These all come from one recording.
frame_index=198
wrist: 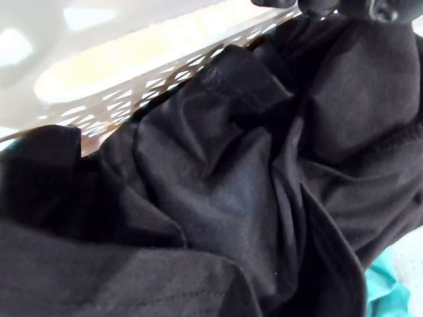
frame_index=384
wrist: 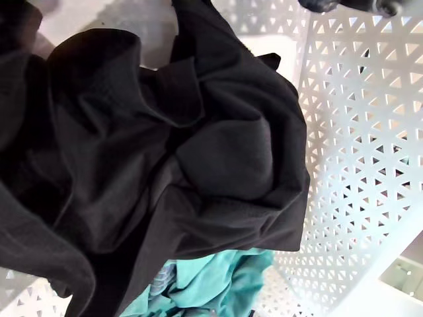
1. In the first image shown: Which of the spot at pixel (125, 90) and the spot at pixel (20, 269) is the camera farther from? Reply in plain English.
In terms of distance to the camera, between the spot at pixel (125, 90) and the spot at pixel (20, 269) the larger belongs to the spot at pixel (125, 90).
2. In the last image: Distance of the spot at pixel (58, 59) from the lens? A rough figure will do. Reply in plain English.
The distance from the camera to the spot at pixel (58, 59) is 61 mm.
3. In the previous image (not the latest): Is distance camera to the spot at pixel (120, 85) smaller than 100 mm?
yes
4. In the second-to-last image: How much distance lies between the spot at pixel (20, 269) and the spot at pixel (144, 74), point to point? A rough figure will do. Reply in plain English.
The Euclidean distance from the spot at pixel (20, 269) to the spot at pixel (144, 74) measures 60 mm.
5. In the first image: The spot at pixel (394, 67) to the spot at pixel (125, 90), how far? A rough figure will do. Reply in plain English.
The spot at pixel (394, 67) and the spot at pixel (125, 90) sit about 103 mm from each other.
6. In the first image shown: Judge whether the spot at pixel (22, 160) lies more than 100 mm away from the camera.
no
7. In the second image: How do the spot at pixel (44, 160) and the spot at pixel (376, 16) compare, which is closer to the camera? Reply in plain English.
Of the spot at pixel (44, 160) and the spot at pixel (376, 16), nearest the camera position is the spot at pixel (44, 160).
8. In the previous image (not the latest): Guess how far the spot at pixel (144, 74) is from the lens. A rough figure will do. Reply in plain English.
Along the camera's viewing axis, the spot at pixel (144, 74) is 68 mm out.
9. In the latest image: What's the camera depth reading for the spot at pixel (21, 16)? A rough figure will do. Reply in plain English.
From where the picture was taken, the spot at pixel (21, 16) is about 48 mm away.
